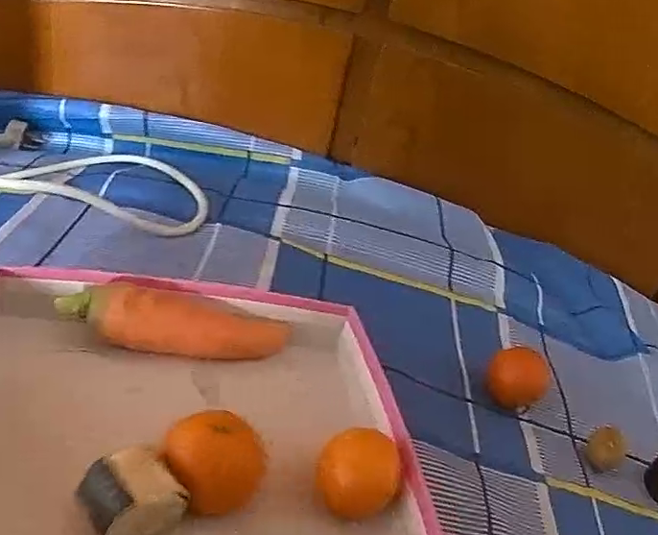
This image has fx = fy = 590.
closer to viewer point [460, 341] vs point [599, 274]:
Point [460, 341].
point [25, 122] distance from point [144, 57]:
127 mm.
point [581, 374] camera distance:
410 mm.
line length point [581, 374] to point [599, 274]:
174 mm.
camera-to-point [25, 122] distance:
498 mm.
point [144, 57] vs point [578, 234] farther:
Point [578, 234].
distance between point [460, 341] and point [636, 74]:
342 mm.
